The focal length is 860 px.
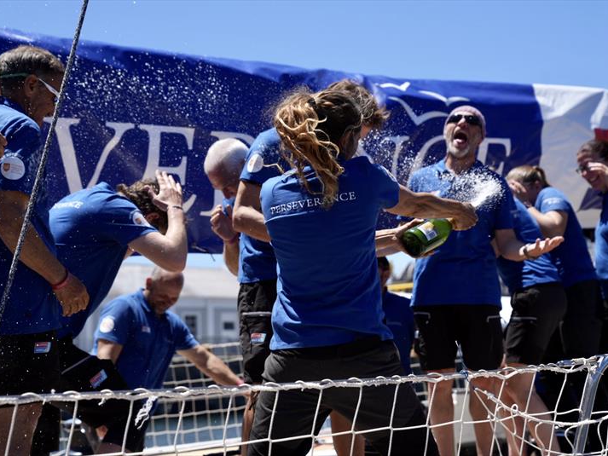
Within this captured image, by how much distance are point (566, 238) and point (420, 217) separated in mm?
2742

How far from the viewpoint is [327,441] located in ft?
19.3

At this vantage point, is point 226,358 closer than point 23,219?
No

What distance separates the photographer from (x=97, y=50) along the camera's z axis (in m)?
5.23

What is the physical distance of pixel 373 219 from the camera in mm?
2764

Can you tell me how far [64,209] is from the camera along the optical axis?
3.79 metres

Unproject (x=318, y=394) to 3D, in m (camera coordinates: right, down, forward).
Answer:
(0.04, 0.51, 2.62)

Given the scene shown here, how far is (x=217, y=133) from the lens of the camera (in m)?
5.55

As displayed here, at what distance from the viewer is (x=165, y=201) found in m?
3.98

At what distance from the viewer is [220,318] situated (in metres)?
47.7

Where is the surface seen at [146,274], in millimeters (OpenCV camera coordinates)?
(-7584, 2214, 41285)

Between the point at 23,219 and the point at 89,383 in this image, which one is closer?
the point at 23,219

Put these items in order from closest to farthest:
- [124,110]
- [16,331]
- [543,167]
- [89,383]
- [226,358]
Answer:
[16,331], [89,383], [124,110], [543,167], [226,358]

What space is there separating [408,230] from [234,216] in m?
0.72

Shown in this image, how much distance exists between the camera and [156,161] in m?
5.45

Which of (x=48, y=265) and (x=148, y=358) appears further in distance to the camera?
(x=148, y=358)

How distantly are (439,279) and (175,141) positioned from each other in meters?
2.04

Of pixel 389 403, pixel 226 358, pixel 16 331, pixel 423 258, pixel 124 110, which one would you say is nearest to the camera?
pixel 389 403

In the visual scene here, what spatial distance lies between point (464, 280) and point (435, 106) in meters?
2.26

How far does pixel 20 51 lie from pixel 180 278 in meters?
2.44

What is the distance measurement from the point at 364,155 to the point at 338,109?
0.63 feet

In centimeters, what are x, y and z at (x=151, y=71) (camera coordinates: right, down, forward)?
(-95, -98, 537)

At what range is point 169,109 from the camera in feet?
17.7
